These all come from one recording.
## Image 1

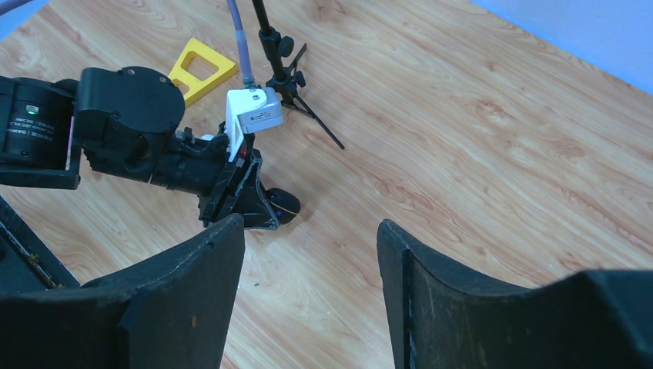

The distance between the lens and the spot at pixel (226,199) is 34.2 cm.
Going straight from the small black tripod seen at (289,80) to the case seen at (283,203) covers 16.1 cm.
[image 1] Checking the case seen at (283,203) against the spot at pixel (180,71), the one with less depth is the case seen at (283,203).
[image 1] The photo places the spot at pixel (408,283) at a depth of 9.1 cm.
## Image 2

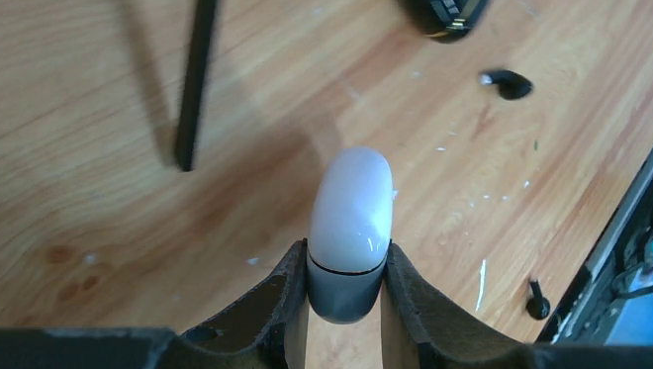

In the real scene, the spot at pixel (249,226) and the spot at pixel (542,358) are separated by 12.0 cm, point to point.
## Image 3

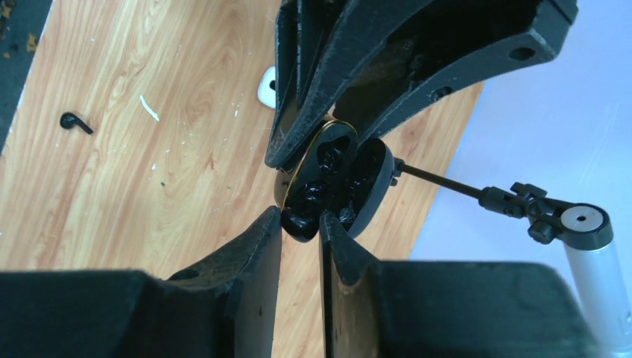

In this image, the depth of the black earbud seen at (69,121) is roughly 33.5 cm.
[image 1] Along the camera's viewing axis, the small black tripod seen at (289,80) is 43.0 cm out.
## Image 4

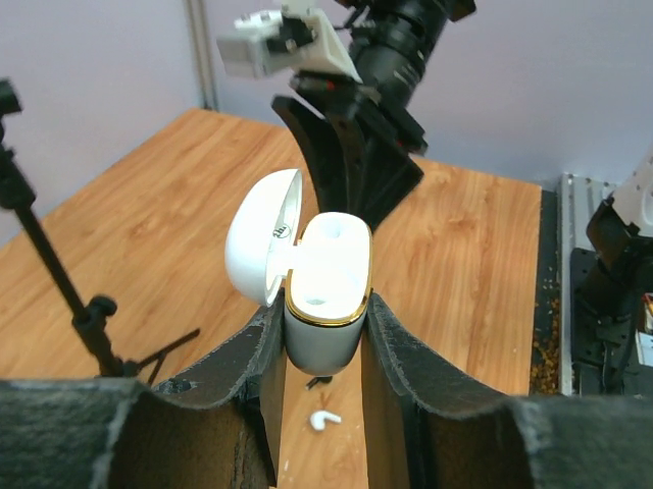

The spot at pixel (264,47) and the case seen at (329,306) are 18.3 cm apart.
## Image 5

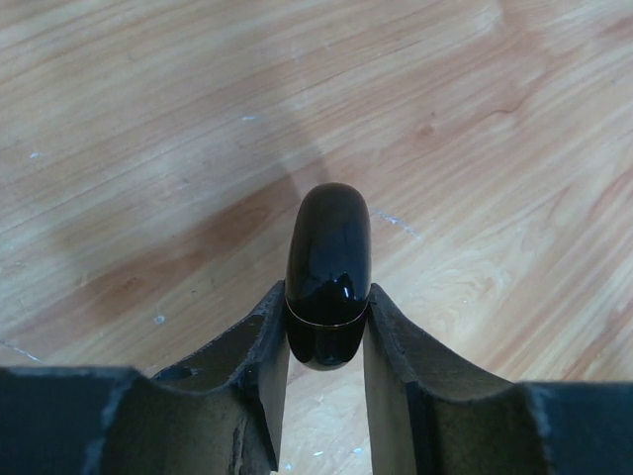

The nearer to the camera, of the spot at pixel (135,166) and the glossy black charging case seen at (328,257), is the glossy black charging case seen at (328,257).
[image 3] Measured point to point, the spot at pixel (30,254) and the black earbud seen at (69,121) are 16.1 cm apart.
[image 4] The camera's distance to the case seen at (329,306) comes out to 11.2 cm.
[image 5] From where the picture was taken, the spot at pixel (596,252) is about 27.2 cm away.
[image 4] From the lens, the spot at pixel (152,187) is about 72.4 cm away.
